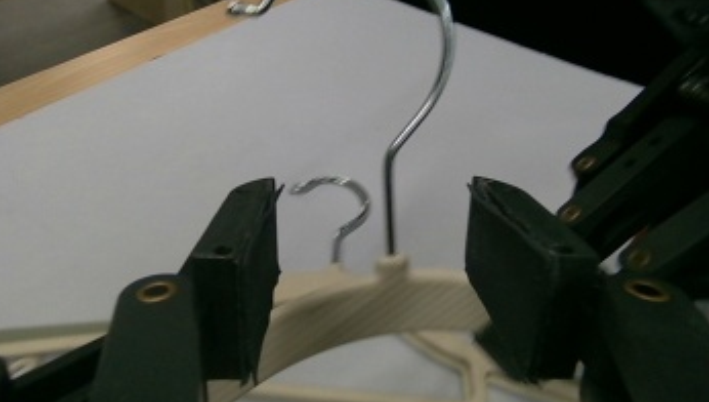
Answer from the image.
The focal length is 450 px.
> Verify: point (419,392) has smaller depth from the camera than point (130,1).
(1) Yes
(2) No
(1)
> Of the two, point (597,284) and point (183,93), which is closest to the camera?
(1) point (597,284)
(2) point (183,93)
(1)
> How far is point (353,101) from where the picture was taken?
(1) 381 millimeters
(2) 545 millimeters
(1)
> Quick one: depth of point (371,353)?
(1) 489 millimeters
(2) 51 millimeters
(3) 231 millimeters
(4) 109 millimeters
(3)
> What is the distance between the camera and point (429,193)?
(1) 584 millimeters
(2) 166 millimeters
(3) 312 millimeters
(3)
